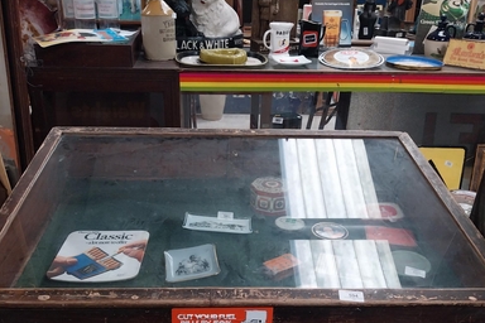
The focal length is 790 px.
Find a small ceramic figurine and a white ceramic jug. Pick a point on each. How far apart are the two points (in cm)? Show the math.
Small ceramic figurine: pixel (215, 18), depth ≈ 261.5 cm
White ceramic jug: pixel (158, 30), depth ≈ 246.7 cm
Offset in the image plane ≈ 19.4 cm
Depth offset = 261.5 - 246.7 = 14.8 cm
Straight-line distance = √(offset in the image plane² + depth offset²) = √(19.4² + 14.8²) = 24.4 cm
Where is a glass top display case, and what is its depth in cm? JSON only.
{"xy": [231, 249], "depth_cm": 163.0}
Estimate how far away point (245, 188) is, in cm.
183.3
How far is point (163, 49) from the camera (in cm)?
250.3
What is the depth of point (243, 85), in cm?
246.1
